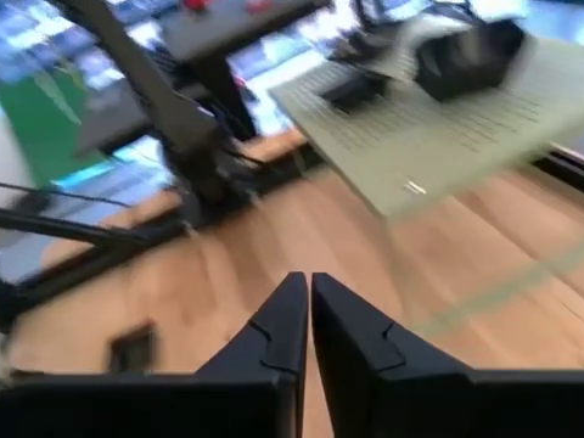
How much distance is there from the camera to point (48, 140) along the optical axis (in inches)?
110.51

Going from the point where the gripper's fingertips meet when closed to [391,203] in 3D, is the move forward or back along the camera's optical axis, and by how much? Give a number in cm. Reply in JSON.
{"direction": "forward", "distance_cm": 16.1}

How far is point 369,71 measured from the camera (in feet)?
1.32

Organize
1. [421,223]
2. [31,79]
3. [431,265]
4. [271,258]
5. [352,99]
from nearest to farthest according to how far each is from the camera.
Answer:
1. [352,99]
2. [431,265]
3. [421,223]
4. [271,258]
5. [31,79]

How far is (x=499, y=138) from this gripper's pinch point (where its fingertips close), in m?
0.23

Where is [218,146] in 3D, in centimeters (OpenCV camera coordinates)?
(-10.4, -10.2, 54.9)

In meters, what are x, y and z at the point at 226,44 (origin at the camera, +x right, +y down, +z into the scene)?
(-0.153, -0.407, 0.908)

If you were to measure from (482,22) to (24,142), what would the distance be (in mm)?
3251

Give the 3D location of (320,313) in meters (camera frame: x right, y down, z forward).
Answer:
(0.006, 0.021, 0.088)

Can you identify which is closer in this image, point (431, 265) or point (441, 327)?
point (441, 327)

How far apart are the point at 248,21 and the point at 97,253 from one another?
2.091 ft

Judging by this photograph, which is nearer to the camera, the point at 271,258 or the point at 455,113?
the point at 455,113

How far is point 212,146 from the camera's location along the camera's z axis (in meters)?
0.54

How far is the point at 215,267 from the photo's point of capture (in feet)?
1.72

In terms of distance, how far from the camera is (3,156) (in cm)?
277.9

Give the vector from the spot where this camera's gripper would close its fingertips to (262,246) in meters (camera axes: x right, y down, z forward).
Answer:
(-0.046, 0.018, 0.414)

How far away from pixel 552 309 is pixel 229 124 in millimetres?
820

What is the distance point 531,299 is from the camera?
34.8 centimetres

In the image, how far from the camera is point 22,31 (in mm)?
2670

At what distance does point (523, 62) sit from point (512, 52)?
1.74 inches

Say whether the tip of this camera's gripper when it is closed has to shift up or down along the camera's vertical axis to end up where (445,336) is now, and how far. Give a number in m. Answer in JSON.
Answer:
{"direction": "down", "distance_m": 0.084}

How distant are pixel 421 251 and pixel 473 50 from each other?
0.20 metres

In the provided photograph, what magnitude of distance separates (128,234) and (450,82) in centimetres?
47.8

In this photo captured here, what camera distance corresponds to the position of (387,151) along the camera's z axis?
1.040 ft

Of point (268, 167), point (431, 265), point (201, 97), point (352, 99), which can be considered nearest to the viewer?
point (352, 99)

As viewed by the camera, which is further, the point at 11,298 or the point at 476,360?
the point at 11,298

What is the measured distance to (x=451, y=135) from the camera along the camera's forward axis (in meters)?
0.30
